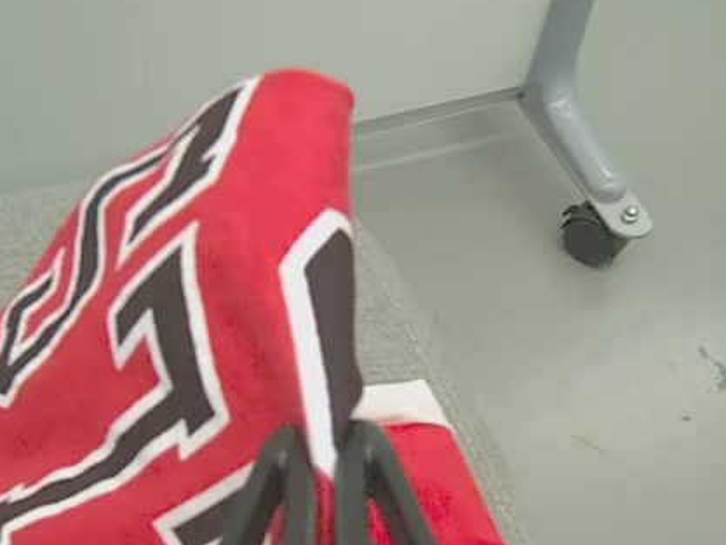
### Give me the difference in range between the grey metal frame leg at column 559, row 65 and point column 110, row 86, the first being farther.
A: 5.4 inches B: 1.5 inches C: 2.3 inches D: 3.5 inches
A

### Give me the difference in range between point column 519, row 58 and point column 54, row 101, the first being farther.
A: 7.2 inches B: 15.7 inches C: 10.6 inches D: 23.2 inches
A

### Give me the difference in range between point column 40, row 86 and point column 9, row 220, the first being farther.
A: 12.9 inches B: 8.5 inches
A

